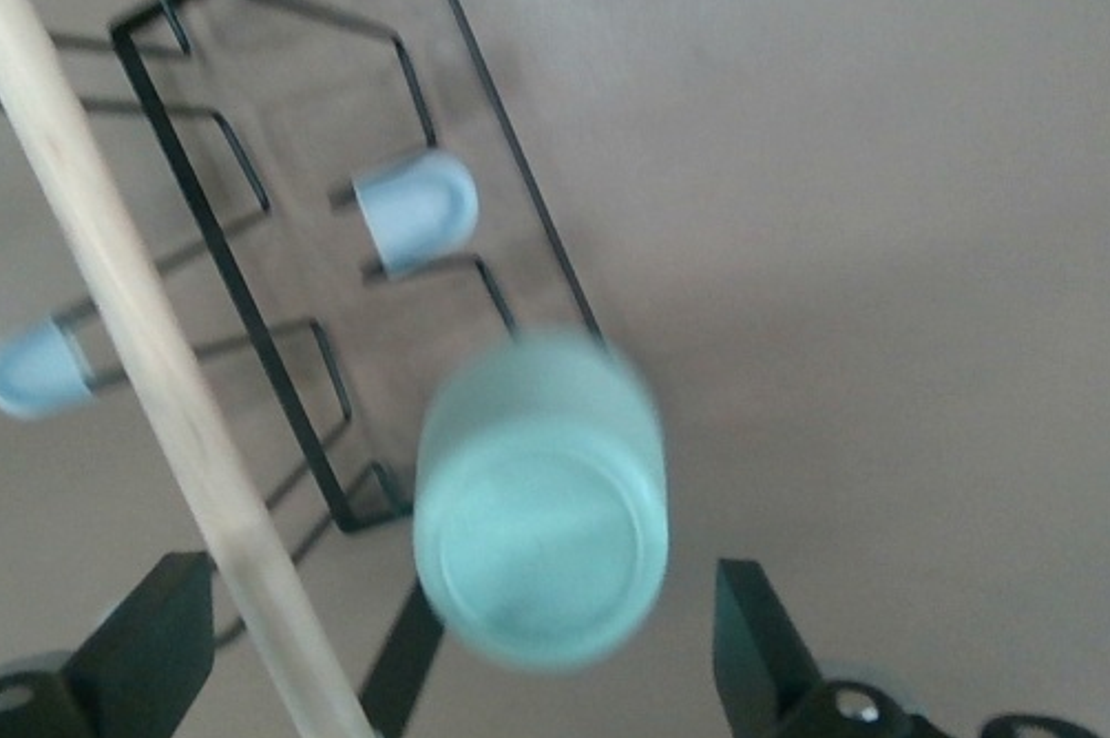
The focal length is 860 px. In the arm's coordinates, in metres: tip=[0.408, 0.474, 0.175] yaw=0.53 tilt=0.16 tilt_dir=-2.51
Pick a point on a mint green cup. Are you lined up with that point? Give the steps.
Mint green cup: at (538, 493)
Where the gripper would land: (500, 511)
Offset right in the image ~ 0.008 m
Offset up in the image ~ 0.004 m
Image right, in the arm's axes = (cos(yaw), sin(yaw)) = (cos(0.53), sin(0.53)) = (0.863, 0.506)
Image up, in the arm's axes = (-sin(yaw), cos(yaw)) = (-0.506, 0.863)
Move = offset right * image right + offset up * image up = 0.008 * (0.863, 0.506) + 0.004 * (-0.506, 0.863) = (0.005, 0.008) m
Goal = tip + move = (0.408, 0.474) + (0.005, 0.008) = (0.413, 0.482) m
Distance to move = sqrt(0.005**2 + 0.008**2) = 0.009 m
Lined up (within 0.02 m)? 0.009 < 0.02, so yes
